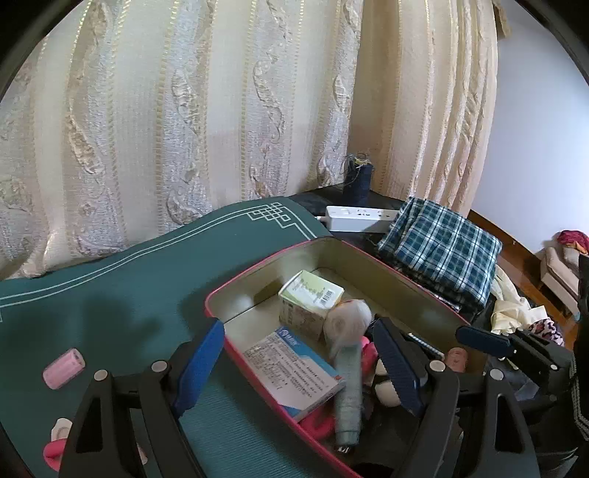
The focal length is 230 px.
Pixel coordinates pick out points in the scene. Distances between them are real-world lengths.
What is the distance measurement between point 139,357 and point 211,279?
5.57 inches

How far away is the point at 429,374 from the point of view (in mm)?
67

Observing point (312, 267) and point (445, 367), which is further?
point (312, 267)

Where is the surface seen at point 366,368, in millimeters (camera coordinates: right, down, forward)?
(62, 100, 182)

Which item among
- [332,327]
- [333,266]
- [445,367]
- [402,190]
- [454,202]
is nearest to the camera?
[445,367]

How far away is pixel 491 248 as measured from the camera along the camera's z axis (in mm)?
269

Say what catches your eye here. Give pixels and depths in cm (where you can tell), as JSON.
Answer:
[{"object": "pink roller", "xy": [63, 368]}, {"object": "red-rimmed container", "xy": [257, 272], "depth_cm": 24.0}, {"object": "blue-and-white box", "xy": [291, 371], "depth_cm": 16.9}, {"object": "green mat", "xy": [147, 294], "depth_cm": 25.7}]

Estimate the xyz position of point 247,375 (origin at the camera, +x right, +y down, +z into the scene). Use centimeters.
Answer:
(-4.1, 9.6, 16.5)

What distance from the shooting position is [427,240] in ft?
0.99

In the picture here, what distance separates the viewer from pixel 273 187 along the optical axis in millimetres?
459

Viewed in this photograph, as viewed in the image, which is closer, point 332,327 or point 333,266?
point 332,327

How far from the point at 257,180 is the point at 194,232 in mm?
161

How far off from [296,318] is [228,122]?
1.044ft

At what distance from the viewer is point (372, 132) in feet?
1.53

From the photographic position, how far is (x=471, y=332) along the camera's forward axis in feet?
0.47

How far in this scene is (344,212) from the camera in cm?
39.7

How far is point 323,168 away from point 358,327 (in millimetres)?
405

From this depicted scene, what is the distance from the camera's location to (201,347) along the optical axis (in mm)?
87
